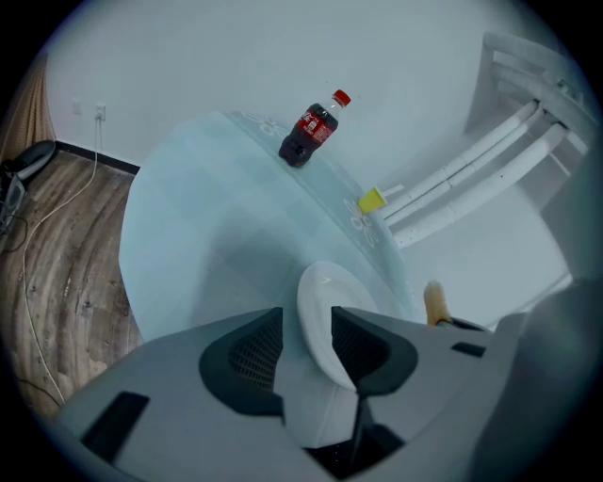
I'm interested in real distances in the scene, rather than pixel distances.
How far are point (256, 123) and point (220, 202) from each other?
0.28 metres

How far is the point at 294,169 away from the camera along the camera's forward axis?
0.858ft

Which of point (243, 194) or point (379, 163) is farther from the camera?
point (379, 163)

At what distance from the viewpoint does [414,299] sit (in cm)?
42.8

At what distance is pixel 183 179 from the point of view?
10.5 centimetres

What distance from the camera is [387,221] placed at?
69.4 centimetres

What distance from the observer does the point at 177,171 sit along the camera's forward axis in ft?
0.34

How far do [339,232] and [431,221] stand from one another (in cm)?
57.3

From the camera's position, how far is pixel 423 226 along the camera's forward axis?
536 millimetres

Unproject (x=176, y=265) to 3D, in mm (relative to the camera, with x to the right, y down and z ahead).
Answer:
(-87, 16, 77)

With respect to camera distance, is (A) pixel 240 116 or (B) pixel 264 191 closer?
(B) pixel 264 191

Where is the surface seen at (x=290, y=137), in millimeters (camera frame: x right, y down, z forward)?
(-24, -187, 222)

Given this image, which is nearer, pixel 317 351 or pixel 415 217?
pixel 317 351

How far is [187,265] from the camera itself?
0.270 feet

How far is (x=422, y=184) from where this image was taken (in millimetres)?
565

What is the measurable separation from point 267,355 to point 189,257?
0.09m

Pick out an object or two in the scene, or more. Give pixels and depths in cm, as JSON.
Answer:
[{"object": "round white plate", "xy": [326, 291], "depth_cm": 15.1}]

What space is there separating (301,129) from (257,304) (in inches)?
10.33
